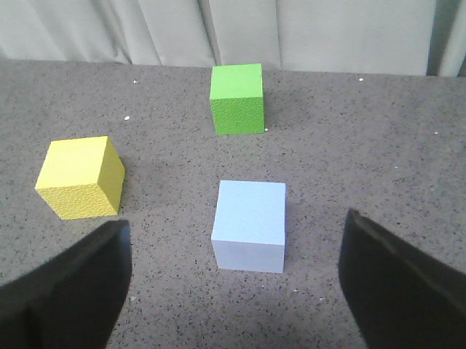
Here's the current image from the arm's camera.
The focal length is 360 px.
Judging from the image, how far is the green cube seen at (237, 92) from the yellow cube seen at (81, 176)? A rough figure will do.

19 centimeters.

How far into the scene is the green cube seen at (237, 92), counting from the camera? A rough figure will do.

40 centimeters.

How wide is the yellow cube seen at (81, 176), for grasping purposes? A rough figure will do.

9 centimeters.

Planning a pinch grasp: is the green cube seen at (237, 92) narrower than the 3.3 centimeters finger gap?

No.

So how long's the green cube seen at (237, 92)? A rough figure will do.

8 centimeters.

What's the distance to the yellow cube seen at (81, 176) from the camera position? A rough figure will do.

34 centimeters.

